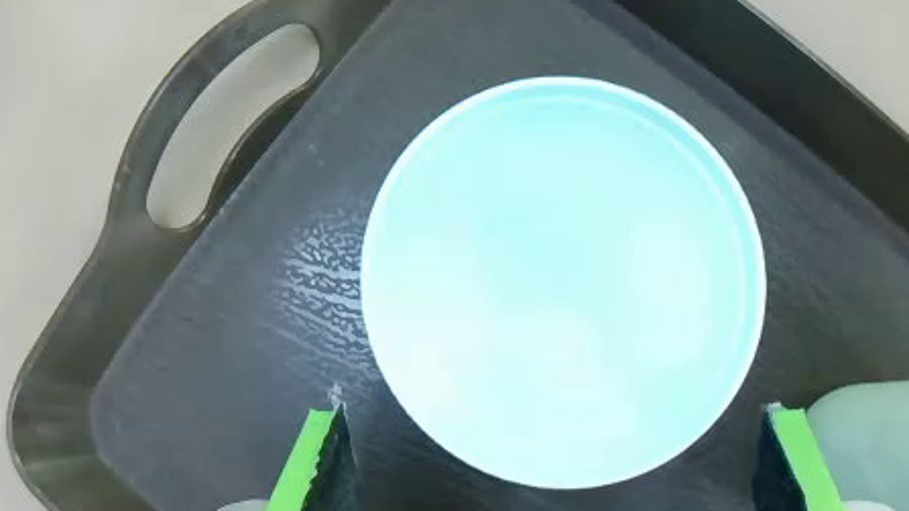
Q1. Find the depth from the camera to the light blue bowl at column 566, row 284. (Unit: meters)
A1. 0.199 meters

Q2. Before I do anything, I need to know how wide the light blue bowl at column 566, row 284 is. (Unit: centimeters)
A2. 11.0 centimeters

